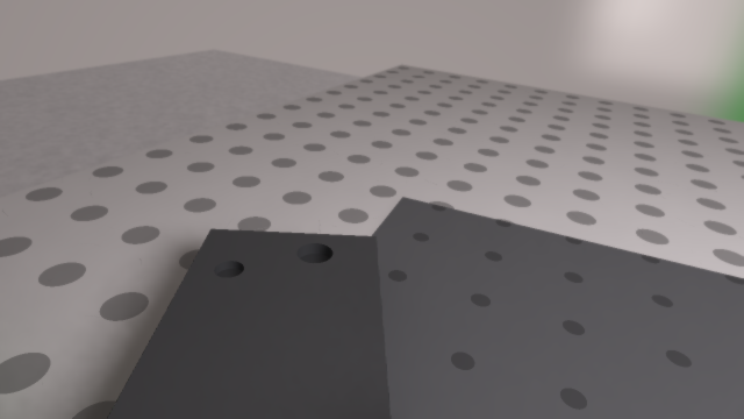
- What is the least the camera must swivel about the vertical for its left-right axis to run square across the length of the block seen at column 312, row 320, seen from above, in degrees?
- 4°
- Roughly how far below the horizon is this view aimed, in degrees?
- 28°
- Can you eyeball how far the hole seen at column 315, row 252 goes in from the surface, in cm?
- 0.6 cm
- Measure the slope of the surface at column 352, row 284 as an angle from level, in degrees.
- 0°
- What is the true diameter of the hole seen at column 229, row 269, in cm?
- 1.3 cm
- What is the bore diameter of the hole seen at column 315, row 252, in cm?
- 1.8 cm
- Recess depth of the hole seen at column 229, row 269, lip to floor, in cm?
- 0.4 cm
